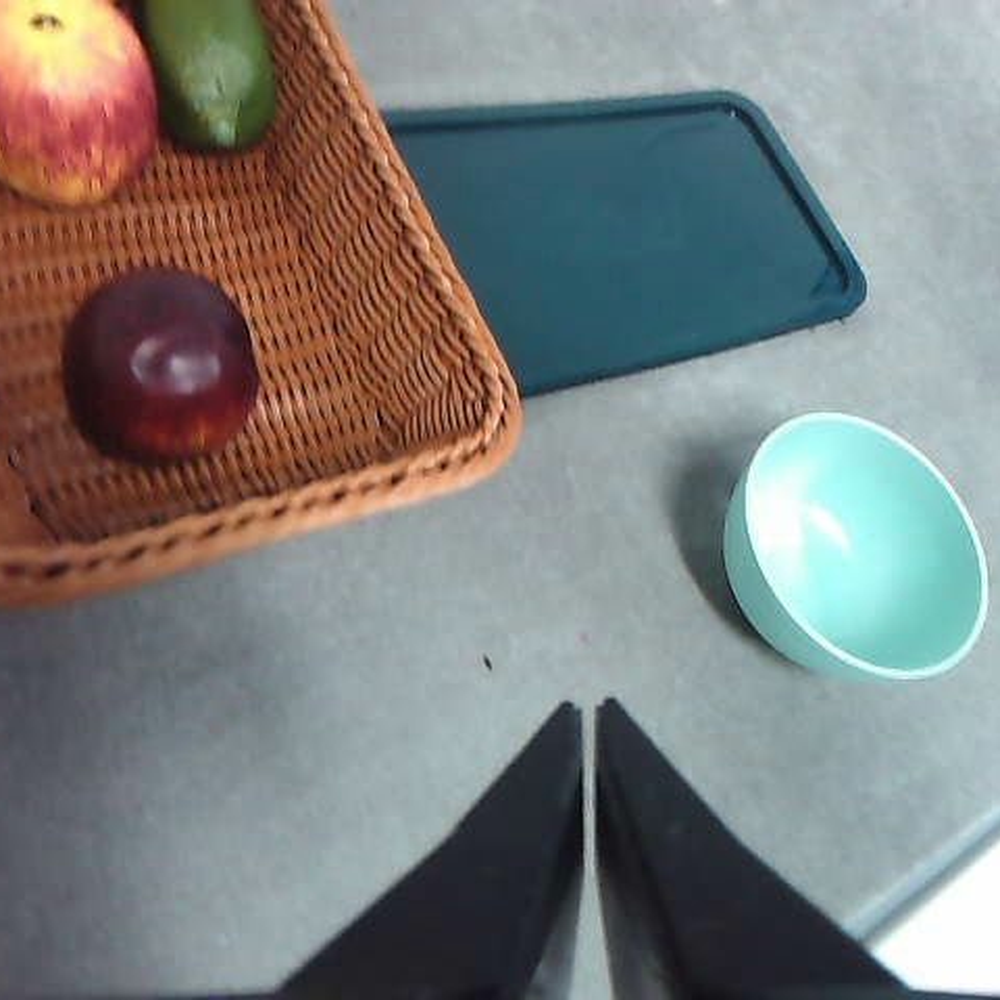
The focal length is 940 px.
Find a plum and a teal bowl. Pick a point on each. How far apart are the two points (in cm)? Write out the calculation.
Plum: pixel (163, 361), depth ~ 30.4 cm
Teal bowl: pixel (859, 548), depth ~ 46.0 cm
Offset across the image ~ 27.5 cm
Depth offset = 46.0 - 30.4 = 15.6 cm
Straight-line distance = sqrt(offset across the image**2 + depth offset**2) = sqrt(27.5**2 + 15.6**2) = 31.6 cm
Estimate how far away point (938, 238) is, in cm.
61.5
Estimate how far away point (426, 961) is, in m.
0.07
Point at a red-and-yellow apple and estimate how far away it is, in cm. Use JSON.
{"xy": [51, 94], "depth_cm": 32.6}
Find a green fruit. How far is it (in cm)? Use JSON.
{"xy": [211, 65], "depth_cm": 37.4}
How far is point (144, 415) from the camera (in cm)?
30.7
